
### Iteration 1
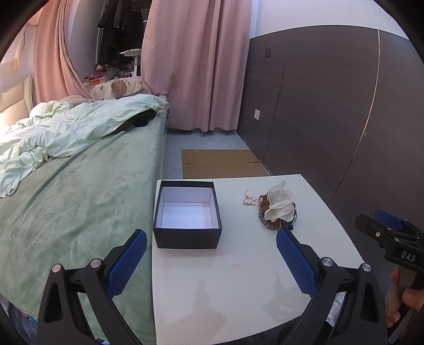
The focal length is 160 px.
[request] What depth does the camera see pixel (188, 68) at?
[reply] about 129.0 centimetres
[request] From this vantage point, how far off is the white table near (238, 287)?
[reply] about 22.0 centimetres
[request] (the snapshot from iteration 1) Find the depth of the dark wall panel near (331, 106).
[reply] about 61.3 centimetres
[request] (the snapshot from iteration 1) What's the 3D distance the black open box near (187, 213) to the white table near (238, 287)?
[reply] about 17.7 centimetres

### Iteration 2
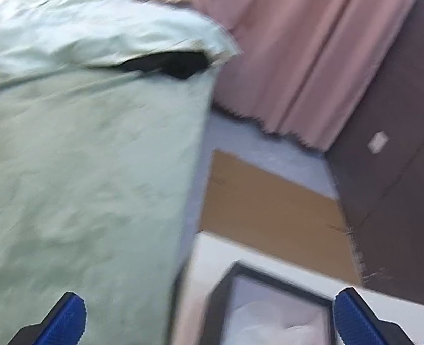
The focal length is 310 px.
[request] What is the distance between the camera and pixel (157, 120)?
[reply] about 51.6 centimetres
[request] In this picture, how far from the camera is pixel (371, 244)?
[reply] about 114.7 centimetres
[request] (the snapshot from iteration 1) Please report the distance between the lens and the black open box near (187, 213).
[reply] about 32.9 centimetres

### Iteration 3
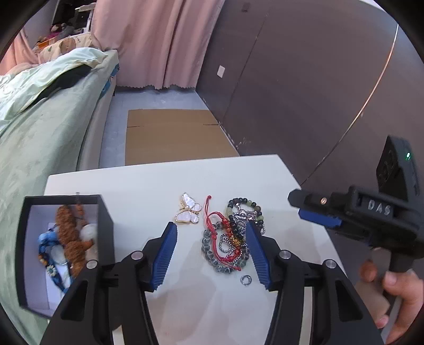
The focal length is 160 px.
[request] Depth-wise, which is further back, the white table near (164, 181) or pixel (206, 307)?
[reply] the white table near (164, 181)
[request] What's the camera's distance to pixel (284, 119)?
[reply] about 68.7 centimetres
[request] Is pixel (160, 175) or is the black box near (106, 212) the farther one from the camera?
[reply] pixel (160, 175)

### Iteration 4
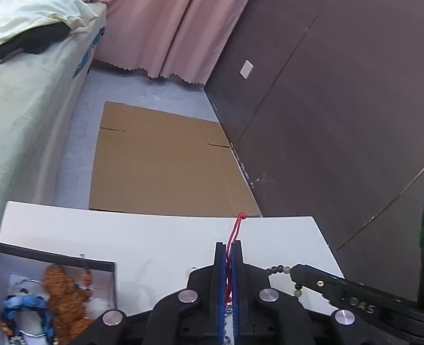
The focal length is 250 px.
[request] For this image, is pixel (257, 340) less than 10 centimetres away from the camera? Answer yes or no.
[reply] yes
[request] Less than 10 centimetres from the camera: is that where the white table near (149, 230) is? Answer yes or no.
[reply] no

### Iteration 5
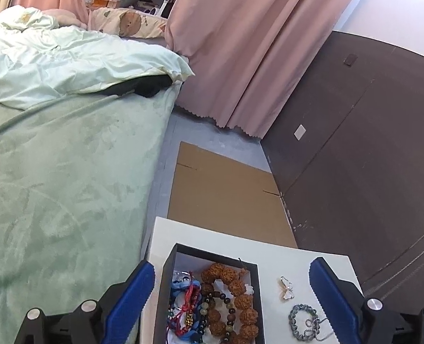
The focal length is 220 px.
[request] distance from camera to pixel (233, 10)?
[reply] about 121.0 centimetres

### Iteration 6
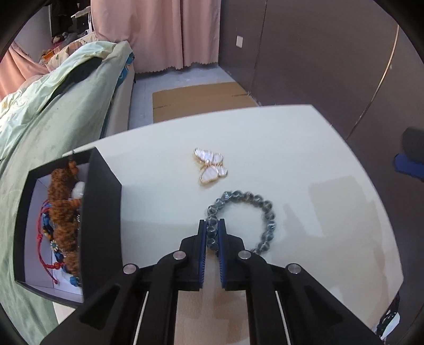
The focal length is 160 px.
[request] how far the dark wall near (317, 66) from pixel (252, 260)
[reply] about 77.1 centimetres
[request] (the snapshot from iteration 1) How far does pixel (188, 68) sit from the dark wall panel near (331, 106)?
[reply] about 129.6 centimetres
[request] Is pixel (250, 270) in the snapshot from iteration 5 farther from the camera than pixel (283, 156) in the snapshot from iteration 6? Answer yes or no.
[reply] yes
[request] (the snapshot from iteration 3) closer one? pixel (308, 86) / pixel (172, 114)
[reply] pixel (308, 86)
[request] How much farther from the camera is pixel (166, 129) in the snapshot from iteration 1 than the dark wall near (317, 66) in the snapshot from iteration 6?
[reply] 71.8 centimetres
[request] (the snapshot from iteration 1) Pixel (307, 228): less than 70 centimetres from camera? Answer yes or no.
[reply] yes
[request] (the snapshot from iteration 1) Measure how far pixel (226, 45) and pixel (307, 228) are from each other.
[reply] about 169.6 centimetres
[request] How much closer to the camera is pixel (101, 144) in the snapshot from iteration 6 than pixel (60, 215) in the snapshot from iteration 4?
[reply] 4.2 centimetres
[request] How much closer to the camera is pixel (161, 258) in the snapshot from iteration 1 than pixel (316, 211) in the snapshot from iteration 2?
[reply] 112.5 centimetres
